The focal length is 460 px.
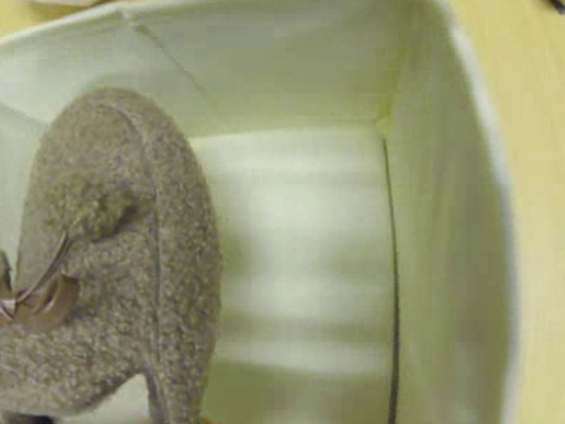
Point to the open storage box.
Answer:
(459, 274)

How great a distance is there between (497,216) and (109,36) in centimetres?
13.7

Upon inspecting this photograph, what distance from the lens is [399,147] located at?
22.6cm

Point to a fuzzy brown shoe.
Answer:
(113, 260)

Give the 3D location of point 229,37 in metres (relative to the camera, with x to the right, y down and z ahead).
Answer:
(-0.016, -0.069, 0.146)

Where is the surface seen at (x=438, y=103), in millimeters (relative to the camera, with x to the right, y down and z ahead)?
(52, -40, 139)

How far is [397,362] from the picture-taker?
23.9 centimetres

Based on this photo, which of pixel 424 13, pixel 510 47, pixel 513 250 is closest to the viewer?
pixel 513 250

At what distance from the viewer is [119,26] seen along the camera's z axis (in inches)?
5.22

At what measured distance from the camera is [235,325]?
0.252 metres

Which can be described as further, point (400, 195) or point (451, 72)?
point (400, 195)

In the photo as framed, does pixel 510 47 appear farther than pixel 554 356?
Yes

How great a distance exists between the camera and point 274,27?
0.140 meters

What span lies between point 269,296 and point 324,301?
3.1cm

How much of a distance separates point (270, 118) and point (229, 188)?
0.186 ft

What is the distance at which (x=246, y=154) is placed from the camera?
0.895 ft

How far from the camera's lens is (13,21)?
33.9 cm

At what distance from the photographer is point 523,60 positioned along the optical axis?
280mm
